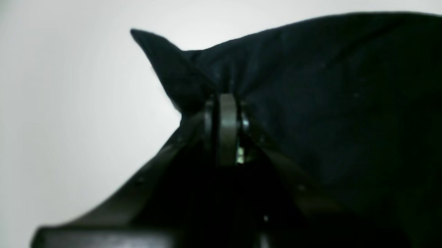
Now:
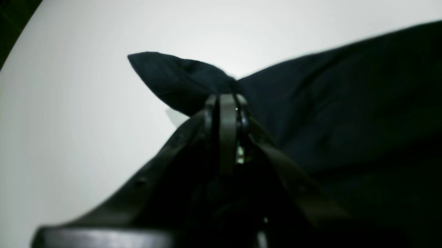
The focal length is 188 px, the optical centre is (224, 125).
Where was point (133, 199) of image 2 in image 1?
on the gripper
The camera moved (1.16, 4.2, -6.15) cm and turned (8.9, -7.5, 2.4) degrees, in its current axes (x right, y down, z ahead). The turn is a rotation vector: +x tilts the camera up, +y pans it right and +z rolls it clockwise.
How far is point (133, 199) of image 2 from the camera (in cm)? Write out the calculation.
Match in image 1: it moves with the camera, so can't triangulate
Depth ≈ 5.4 cm
